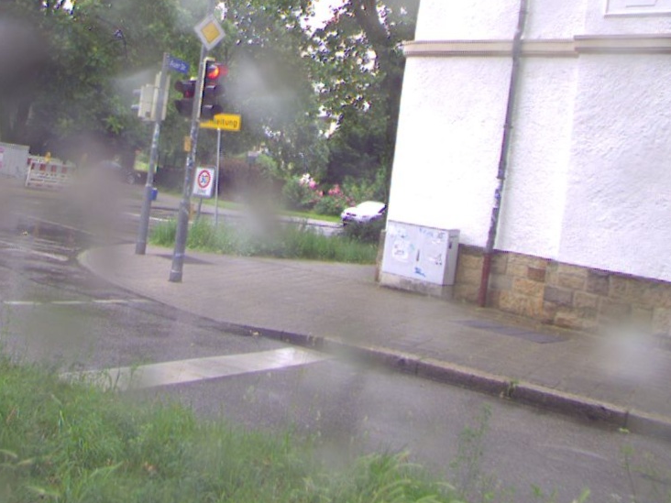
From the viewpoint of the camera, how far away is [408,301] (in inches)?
544

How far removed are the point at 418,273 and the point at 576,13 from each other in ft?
14.3

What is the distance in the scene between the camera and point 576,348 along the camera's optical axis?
11647 mm

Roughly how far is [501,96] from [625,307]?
3.50m

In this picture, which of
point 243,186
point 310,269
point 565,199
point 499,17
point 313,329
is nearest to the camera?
point 313,329

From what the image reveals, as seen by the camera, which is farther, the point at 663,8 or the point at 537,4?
the point at 537,4

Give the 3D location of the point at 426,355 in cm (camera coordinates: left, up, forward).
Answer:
(-88, -100, 967)

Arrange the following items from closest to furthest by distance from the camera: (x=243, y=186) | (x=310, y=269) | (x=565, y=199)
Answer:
(x=565, y=199), (x=310, y=269), (x=243, y=186)

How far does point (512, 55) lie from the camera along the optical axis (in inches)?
551

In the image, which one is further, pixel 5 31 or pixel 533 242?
pixel 5 31

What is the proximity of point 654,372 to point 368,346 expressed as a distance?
10.5 ft

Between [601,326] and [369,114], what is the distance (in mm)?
11188

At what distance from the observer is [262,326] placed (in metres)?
10.2

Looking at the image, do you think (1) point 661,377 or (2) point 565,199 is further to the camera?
(2) point 565,199

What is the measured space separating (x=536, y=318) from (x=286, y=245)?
6.29m

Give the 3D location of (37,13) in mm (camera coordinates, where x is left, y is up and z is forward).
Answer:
(11439, 8785, 32889)

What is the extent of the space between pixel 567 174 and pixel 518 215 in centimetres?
104

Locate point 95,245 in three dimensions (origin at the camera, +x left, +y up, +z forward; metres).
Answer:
(4.82, 0.10, 17.78)

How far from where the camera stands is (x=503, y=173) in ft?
45.8

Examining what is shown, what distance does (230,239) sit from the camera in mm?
17857

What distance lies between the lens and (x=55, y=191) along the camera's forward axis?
3420cm

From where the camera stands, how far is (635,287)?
41.2 ft

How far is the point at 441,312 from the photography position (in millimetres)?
13202
